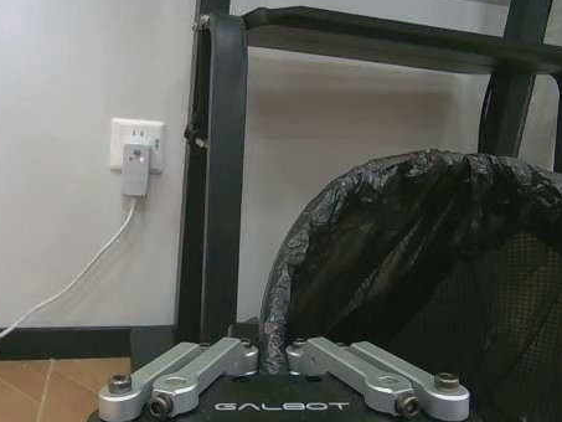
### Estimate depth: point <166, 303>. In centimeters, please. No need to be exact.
89 cm

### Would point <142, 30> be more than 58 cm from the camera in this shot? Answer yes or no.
yes

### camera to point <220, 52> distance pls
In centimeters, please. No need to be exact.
56 cm

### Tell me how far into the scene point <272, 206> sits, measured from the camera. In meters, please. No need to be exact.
0.90 m

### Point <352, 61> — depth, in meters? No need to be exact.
0.88 m

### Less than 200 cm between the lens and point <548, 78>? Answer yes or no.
yes

